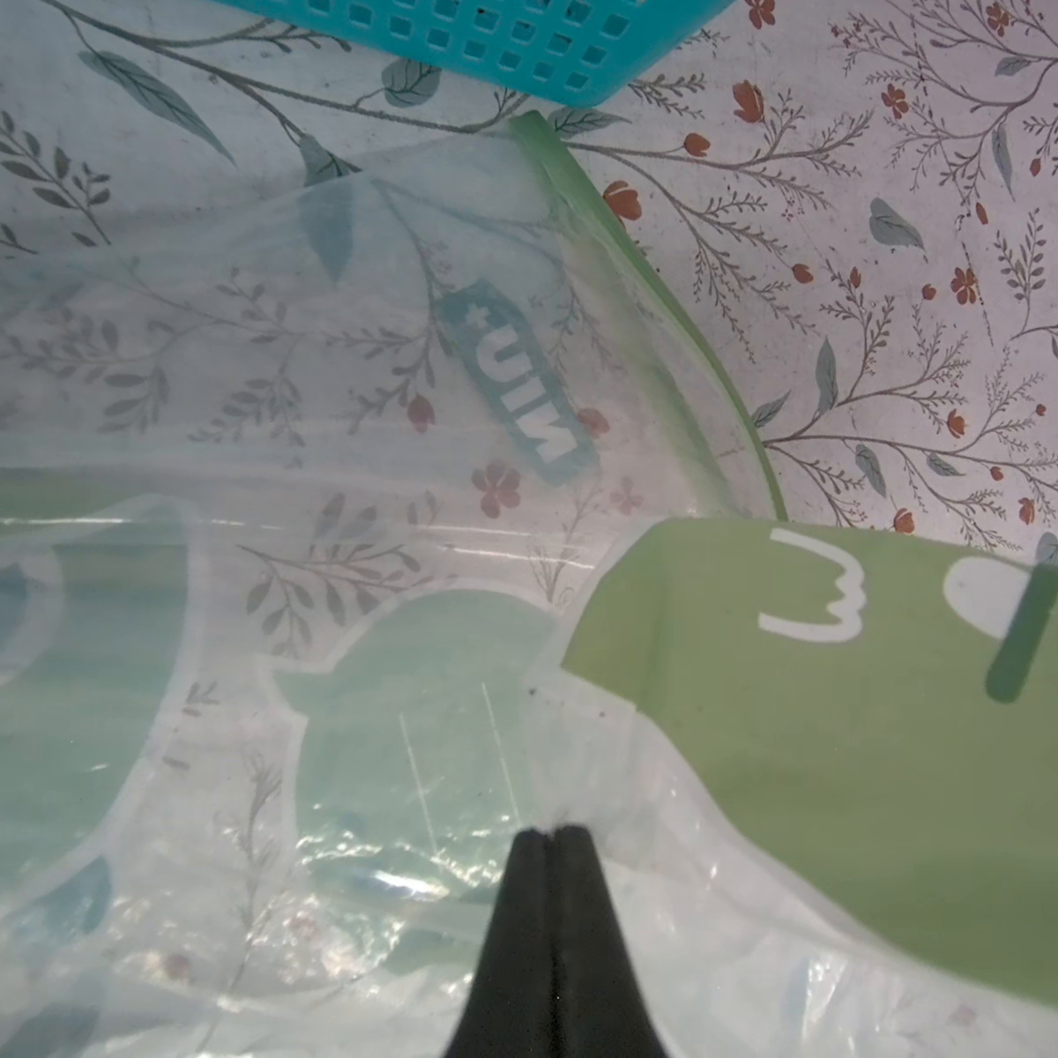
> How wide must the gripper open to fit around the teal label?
0.9 inches
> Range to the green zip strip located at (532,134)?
7.6 inches
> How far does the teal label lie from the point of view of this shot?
7.2 inches
